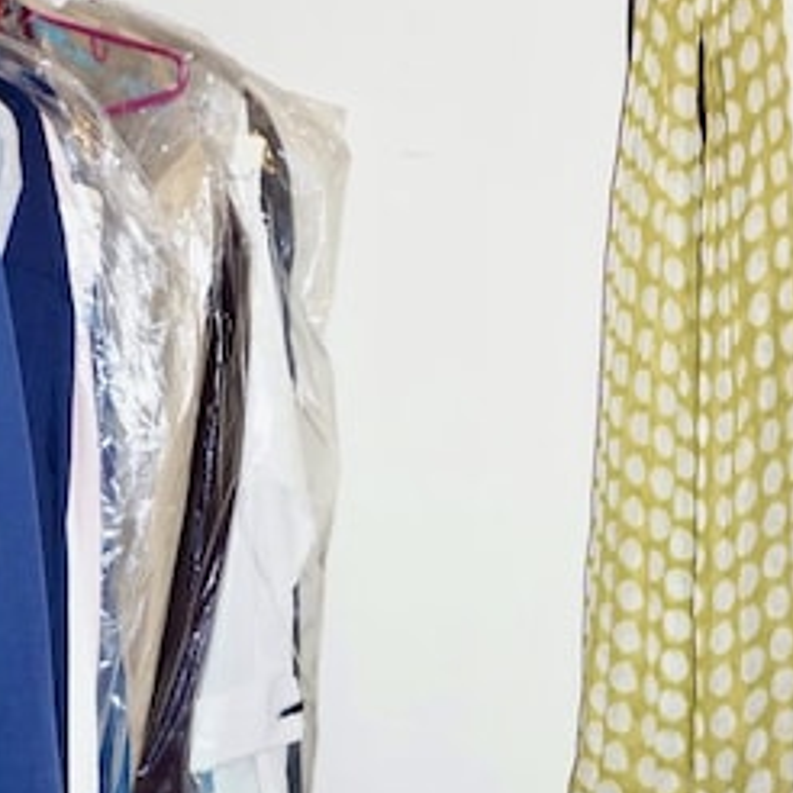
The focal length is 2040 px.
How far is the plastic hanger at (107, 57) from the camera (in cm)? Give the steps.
Endpoints: (24, 32), (191, 79)
Real size ~ 17.4 cm
Size in the image = sqrt((191 - 24)**2 + (79 - 32)**2) = 173 px
Depth = focal length * real size / size in the image = 2040 * 17.4 / 173 = 205.2 cm
